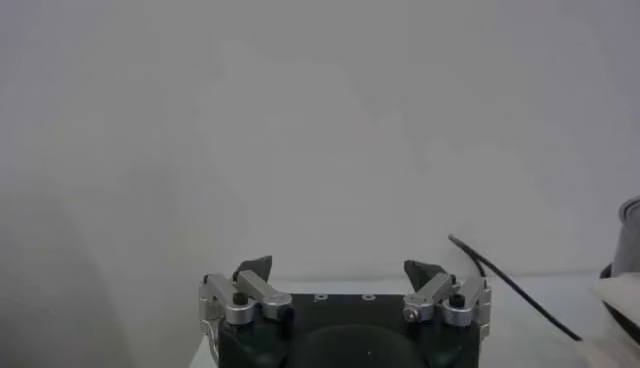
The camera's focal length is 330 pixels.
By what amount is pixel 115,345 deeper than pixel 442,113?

Estimated 10.5 centimetres.

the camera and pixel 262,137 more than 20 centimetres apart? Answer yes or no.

Yes.

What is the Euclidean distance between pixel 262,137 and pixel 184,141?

Roughly 12.4 centimetres.

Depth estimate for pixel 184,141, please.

Depth: 51.9 centimetres.

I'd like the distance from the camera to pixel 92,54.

48.2 centimetres.

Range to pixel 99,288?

Close to 57.8 centimetres.

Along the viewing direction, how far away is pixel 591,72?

47.7 centimetres, roughly.

